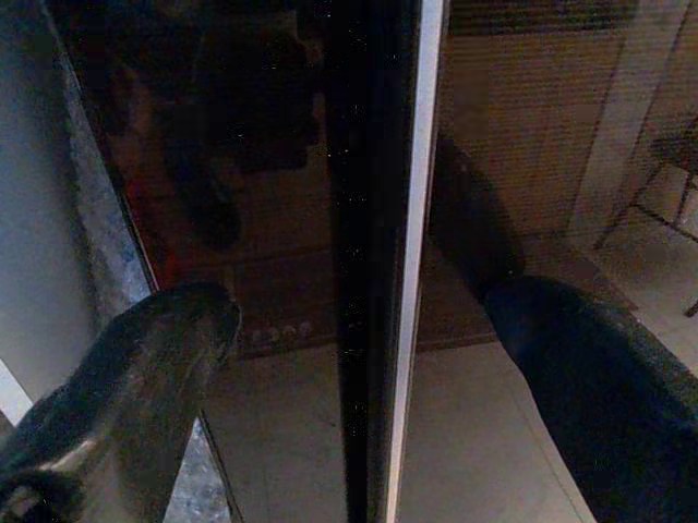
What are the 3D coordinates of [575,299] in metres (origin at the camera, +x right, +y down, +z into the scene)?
(0.042, 0.008, 0.081)

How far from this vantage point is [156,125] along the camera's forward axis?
0.079 metres

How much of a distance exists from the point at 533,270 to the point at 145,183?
0.286 feet

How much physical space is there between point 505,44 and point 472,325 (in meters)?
0.065

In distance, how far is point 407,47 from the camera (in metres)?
0.071

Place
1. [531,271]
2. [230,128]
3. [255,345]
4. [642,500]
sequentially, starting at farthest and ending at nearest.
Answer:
[255,345] → [531,271] → [230,128] → [642,500]

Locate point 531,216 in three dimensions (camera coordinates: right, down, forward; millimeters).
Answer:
(40, -9, 96)

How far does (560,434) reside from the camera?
0.076 meters

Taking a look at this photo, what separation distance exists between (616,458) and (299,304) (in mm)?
75

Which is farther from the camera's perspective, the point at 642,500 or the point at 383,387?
the point at 383,387

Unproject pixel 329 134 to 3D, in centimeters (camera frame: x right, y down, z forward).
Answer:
(-0.4, -2.4, 8.7)

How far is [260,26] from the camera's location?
79mm

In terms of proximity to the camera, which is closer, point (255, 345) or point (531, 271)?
point (531, 271)

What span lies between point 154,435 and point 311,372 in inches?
2.94

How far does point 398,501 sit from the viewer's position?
153mm

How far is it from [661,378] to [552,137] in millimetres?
50

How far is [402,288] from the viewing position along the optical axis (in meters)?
0.098

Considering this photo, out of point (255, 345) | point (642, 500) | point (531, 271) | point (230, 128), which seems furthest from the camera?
point (255, 345)

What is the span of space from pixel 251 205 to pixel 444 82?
45 mm

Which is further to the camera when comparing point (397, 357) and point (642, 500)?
point (397, 357)

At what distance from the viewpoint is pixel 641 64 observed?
0.261 feet

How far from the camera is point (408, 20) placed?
0.069 metres

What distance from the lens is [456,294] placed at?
0.348 ft
